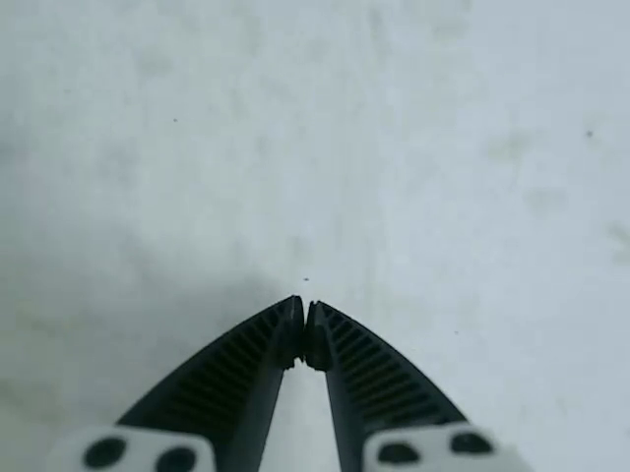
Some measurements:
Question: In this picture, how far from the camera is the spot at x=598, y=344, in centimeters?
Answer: 16.2

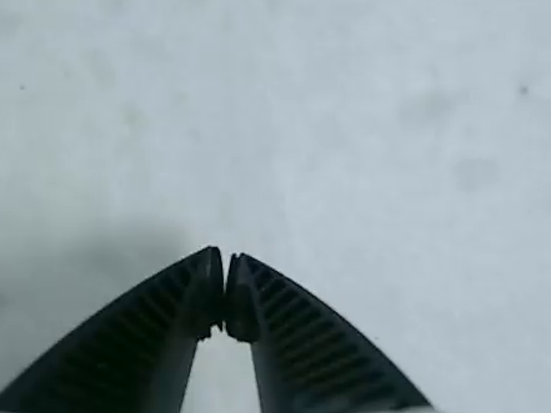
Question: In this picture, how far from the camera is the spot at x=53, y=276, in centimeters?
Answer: 13.6

